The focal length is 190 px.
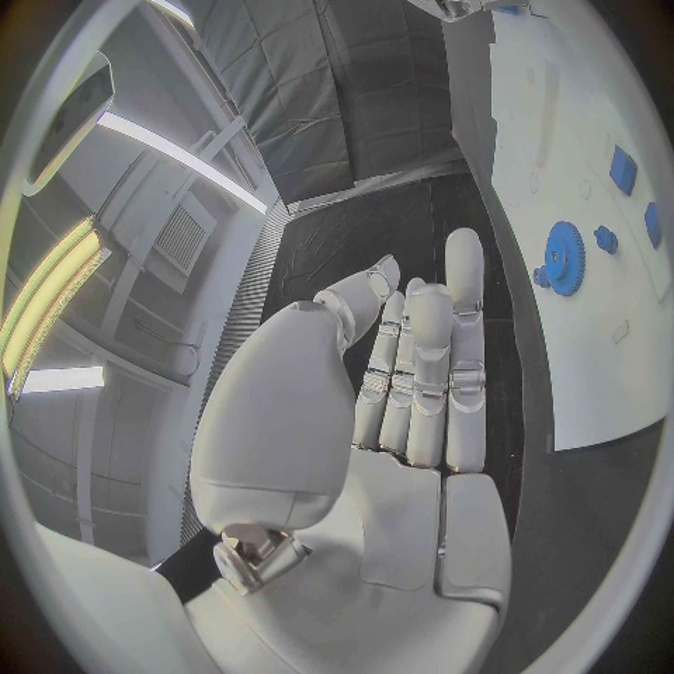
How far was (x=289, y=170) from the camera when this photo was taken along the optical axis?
1.100 metres

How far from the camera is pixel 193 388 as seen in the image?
122.8 cm

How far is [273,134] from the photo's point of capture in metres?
0.892

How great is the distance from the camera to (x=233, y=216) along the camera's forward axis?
1.956 metres

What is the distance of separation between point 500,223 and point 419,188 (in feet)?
2.911

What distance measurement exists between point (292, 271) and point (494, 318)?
1.120 metres

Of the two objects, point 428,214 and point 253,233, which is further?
point 253,233

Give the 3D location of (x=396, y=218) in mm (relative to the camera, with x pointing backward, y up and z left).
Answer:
(-956, 534, -309)

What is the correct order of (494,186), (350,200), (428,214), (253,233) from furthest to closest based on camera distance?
(253,233), (350,200), (428,214), (494,186)

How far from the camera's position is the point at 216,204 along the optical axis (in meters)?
1.764

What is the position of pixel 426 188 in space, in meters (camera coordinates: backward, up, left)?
(-0.936, 0.709, -0.504)

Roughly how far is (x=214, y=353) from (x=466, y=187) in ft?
6.246

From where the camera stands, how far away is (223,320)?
1338 mm

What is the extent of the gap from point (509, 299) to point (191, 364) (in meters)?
2.102

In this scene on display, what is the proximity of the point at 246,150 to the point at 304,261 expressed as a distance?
2.406 meters

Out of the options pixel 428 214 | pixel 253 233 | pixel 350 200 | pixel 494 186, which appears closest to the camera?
pixel 494 186

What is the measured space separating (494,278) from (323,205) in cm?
117.7

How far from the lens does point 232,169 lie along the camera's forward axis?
78.24 inches

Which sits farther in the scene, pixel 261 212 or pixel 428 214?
pixel 261 212

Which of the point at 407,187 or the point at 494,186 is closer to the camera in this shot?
the point at 494,186

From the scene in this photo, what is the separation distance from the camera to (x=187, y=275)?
1.537m

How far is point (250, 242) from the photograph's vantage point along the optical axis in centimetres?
160.2

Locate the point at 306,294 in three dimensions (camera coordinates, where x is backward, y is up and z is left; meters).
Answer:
(-1.041, 0.197, 0.191)
